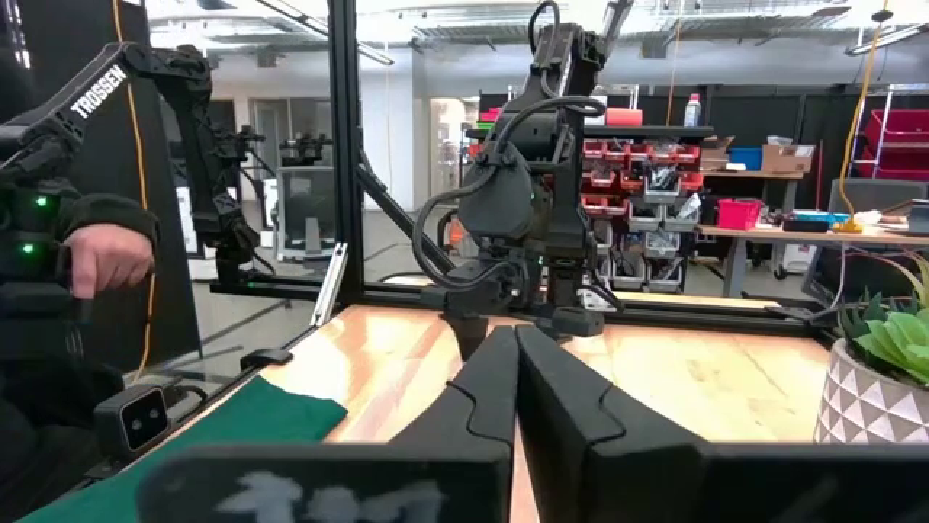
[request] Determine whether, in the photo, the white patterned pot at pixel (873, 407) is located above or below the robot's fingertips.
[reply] The white patterned pot at pixel (873, 407) appears below the robot's fingertips in the photo.
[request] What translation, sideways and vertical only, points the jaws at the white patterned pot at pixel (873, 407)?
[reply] Correction is 24.7 cm right and 13.4 cm down.
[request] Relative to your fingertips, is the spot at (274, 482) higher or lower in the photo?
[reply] The spot at (274, 482) is lower in the photo.
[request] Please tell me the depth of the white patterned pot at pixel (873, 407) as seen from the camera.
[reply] 29.6 cm from the camera.
